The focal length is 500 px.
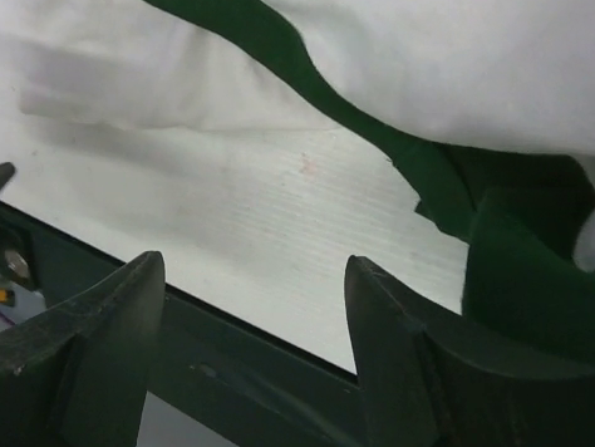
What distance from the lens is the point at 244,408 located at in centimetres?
37.3

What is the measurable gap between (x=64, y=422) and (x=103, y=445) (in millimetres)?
22

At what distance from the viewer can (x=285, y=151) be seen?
0.24m

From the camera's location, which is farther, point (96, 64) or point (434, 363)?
point (96, 64)

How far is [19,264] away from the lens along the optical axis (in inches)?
16.95

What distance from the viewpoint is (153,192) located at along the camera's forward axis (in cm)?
30.5

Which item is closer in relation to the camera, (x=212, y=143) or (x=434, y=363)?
(x=434, y=363)

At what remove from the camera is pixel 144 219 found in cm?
32.2

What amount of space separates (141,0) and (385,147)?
5.70 inches

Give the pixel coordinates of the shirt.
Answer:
[392,14]

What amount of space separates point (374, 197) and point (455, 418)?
0.17m

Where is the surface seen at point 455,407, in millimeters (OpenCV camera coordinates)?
(21, 25, 69)

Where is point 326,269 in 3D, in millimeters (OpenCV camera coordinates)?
(15, 24, 268)

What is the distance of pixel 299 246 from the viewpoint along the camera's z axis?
269 mm

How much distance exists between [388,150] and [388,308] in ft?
0.37

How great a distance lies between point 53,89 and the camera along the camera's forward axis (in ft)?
0.99

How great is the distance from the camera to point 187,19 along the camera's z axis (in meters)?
0.21

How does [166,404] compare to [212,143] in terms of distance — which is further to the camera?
[166,404]
